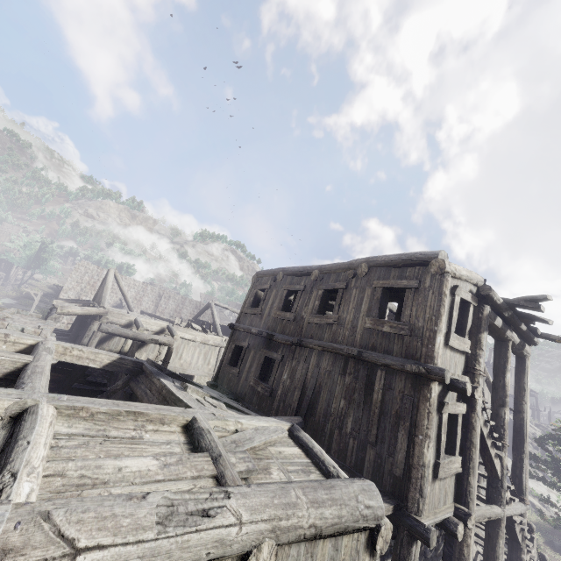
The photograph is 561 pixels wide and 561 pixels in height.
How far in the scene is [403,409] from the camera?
6.22 metres

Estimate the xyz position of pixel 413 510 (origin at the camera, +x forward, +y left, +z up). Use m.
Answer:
(5.41, -2.56, -4.44)

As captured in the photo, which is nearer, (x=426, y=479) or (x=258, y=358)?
(x=426, y=479)

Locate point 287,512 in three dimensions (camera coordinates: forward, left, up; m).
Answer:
(3.07, -0.08, -2.54)

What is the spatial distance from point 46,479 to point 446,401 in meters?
7.36

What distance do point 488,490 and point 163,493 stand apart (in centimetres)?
978

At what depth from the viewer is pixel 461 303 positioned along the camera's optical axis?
25.5ft

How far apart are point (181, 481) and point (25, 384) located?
2670 millimetres

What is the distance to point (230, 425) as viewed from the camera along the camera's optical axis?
5.03 metres

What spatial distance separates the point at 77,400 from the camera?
3.94 m

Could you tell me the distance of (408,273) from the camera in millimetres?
7555

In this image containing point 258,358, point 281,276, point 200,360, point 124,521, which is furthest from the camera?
point 200,360

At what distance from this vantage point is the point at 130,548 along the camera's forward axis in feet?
7.07

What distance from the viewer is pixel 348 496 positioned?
149 inches

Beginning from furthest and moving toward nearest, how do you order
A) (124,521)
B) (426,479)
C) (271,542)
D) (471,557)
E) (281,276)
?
(281,276), (471,557), (426,479), (271,542), (124,521)

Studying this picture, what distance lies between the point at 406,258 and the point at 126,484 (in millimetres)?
7490

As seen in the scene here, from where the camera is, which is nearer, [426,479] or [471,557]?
[426,479]

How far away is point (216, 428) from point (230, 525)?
230 cm

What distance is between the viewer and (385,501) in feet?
18.1

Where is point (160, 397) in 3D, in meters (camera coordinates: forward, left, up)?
(6.34, 2.70, -2.64)

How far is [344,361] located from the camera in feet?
26.1

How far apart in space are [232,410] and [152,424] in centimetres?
271

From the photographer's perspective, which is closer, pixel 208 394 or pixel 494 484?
pixel 208 394
